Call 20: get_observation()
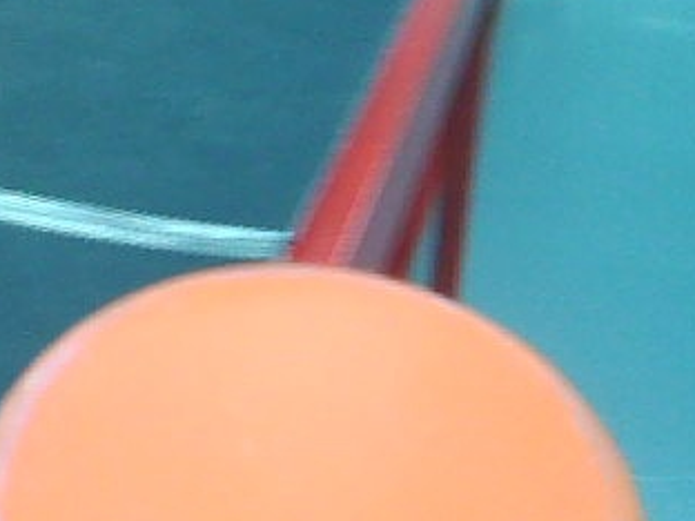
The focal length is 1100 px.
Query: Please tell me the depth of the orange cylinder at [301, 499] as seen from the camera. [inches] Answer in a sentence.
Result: The orange cylinder at [301, 499] sits about 3 inches away.
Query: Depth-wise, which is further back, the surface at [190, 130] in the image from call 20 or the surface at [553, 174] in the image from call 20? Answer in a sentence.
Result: The surface at [553, 174] in the image from call 20, it's more distant.
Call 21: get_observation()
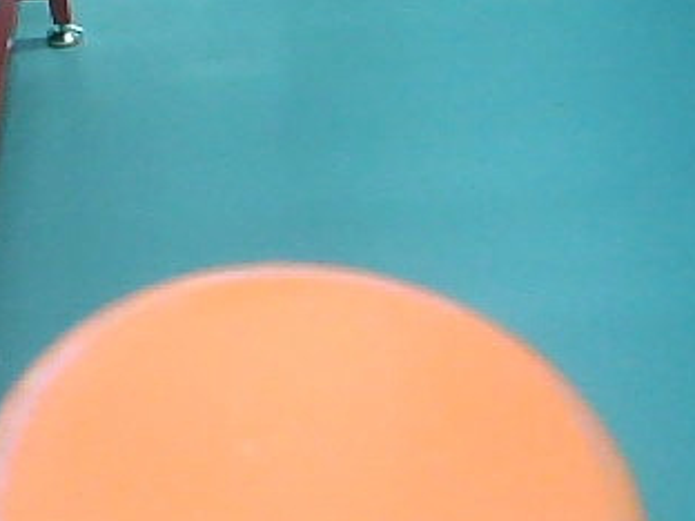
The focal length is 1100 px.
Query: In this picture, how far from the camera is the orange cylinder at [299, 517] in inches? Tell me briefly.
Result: Roughly 3 inches.
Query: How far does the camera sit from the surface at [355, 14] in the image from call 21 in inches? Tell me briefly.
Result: Roughly 93 inches.
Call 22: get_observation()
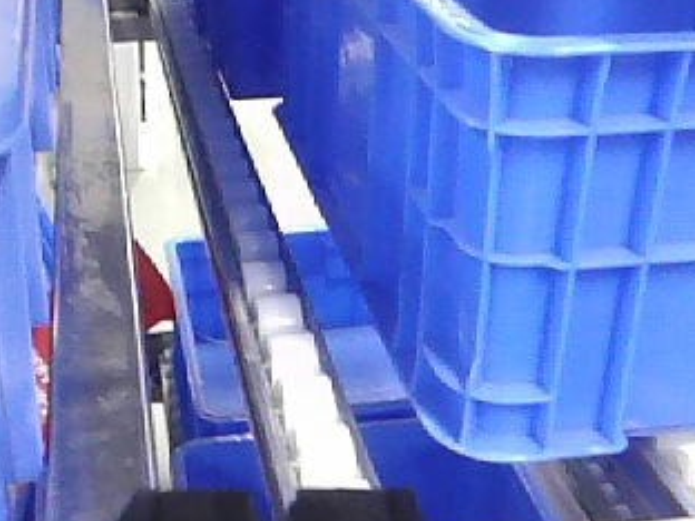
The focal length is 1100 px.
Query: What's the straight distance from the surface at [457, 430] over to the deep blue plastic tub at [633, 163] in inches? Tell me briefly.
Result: Roughly 5 inches in a straight line.
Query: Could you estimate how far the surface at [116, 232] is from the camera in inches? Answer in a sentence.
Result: The camera is 20 inches from the surface at [116, 232].
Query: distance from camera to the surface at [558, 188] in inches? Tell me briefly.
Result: Around 15 inches.
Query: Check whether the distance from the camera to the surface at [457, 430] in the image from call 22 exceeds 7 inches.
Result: Yes.
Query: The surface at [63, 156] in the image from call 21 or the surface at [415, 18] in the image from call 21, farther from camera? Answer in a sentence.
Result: The surface at [415, 18] in the image from call 21, it's more distant.
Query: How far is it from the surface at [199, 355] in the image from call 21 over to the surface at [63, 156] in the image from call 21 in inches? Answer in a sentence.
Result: I'd say 77 inches.
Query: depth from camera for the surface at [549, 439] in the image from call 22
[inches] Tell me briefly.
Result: 16 inches.
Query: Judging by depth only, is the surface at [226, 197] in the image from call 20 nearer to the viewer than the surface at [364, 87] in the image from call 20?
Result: Yes.
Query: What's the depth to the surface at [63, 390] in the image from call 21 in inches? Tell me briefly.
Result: About 3 inches from the camera.
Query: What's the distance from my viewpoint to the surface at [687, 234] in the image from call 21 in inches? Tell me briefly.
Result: 71 inches or so.
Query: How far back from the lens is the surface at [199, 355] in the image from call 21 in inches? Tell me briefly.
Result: Maybe 3 inches.
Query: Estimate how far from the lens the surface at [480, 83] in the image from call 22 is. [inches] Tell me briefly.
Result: About 14 inches.
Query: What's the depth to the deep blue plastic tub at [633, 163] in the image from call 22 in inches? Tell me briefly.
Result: About 14 inches.
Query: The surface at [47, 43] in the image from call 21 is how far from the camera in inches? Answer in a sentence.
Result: It's roughly 89 inches from the lens.
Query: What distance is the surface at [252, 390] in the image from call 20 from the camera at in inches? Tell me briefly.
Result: Looks like 3 inches.
